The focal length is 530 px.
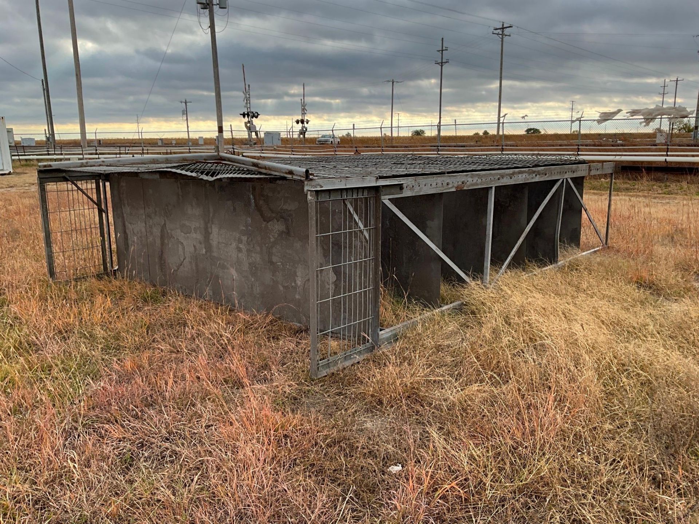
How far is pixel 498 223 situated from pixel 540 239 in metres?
1.06

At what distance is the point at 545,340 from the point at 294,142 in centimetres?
4086

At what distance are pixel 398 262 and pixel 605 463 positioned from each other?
12.6 ft

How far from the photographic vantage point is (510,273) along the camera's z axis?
7684 mm

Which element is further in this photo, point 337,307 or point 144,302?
point 144,302

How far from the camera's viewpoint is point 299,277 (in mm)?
6379

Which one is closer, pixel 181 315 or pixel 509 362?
pixel 509 362

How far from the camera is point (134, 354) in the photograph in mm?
5508

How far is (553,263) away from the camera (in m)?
9.30

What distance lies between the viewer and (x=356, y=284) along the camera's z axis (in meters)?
6.02

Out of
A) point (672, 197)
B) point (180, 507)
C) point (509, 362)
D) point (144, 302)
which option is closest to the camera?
point (180, 507)

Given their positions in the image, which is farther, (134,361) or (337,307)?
(337,307)

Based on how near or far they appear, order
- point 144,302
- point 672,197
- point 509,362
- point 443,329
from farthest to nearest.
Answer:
point 672,197 > point 144,302 > point 443,329 > point 509,362

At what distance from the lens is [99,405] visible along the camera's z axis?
4.53 m

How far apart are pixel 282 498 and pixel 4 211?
48.3ft

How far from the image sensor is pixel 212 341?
230 inches

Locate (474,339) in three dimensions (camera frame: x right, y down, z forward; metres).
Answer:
(1.32, 0.81, 5.55)

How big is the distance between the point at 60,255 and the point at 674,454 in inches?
385

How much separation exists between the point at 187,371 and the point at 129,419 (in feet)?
2.62

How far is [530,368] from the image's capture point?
4.77 m

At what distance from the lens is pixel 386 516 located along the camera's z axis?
3250 mm

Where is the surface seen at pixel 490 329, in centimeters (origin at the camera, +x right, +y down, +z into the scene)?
(152, 73, 568)

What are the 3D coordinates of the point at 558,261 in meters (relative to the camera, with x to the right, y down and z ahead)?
(3.71, -0.01, 9.35)
